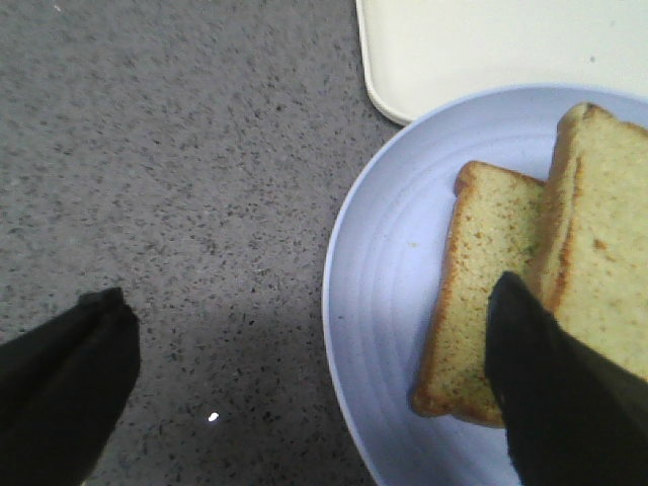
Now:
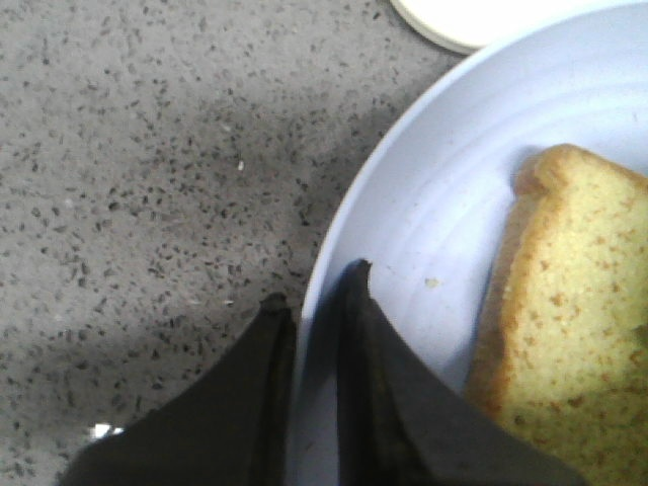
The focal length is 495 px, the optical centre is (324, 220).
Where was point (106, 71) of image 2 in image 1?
[227, 149]
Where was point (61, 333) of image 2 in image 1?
[200, 280]
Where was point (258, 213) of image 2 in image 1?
[309, 214]
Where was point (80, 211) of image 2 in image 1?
[212, 216]
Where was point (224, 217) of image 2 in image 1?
[290, 216]
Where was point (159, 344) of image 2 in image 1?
[255, 285]
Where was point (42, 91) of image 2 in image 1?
[193, 160]
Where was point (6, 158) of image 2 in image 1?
[174, 192]
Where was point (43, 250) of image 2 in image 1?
[191, 237]
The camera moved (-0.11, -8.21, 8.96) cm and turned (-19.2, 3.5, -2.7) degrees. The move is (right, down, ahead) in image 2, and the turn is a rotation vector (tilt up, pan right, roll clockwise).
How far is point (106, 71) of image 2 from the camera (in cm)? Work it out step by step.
Match in image 1: (227, 149)
Lens distortion: small
Corrected for the turn = (227, 149) rotated by (19.2, -3.5, 2.7) degrees = (190, -45)
Parallax in y = -45 - 71 = -116 px
Pixels from centre = -45 - 220 = -265 px
Depth = (focal length * move down - pixels from centre * move ahead) / parallax = (495 * (-8.21) - (-265) * 8.96) / (-116) = (-4063.95 - (-2374.4)) / (-116) = -1689.55 / (-116) = 14.6 cm
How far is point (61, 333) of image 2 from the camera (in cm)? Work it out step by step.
Match in image 1: (200, 280)
Lens distortion: small
Corrected for the turn = (200, 280) rotated by (19.2, -3.5, 2.7) degrees = (166, 105)
Parallax in y = 105 - 333 = -228 px
Pixels from centre = 105 - 220 = -115 px
Depth = (focal length * move down - pixels from centre * move ahead) / parallax = (495 * (-8.21) - (-115) * 8.96) / (-228) = (-4063.95 - (-1030.4)) / (-228) = -3033.55 / (-228) = 13.3 cm
